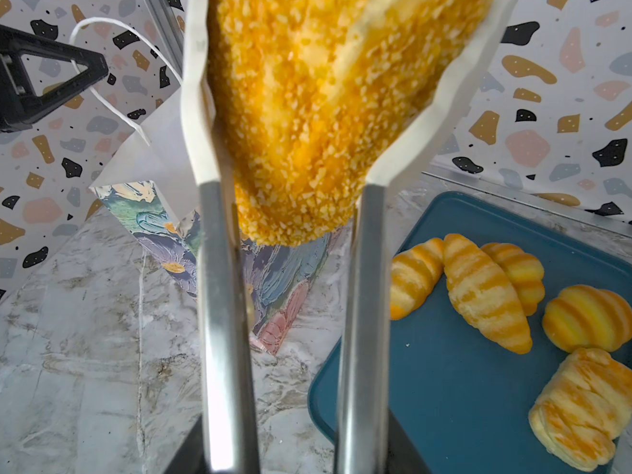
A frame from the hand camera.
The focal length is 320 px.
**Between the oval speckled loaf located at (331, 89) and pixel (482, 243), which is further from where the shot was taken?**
pixel (482, 243)

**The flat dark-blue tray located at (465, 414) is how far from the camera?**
37.0 centimeters

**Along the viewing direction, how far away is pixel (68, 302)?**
50.6 centimeters

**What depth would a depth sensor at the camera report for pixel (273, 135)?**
8.8 centimeters

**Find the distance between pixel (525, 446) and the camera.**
35.1 centimeters

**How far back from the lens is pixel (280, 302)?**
38.6 centimeters

